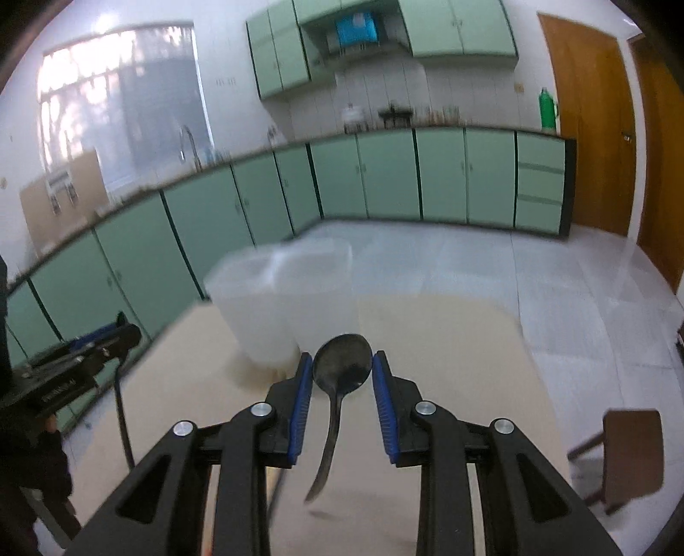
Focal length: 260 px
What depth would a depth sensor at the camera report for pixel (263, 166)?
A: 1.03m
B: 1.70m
B
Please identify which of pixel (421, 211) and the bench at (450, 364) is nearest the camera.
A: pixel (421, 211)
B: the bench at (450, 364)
B
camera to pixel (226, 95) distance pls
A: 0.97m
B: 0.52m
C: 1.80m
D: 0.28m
C
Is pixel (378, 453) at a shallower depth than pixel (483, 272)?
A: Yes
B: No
A
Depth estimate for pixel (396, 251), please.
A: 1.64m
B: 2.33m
A
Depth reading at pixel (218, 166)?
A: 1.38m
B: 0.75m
A
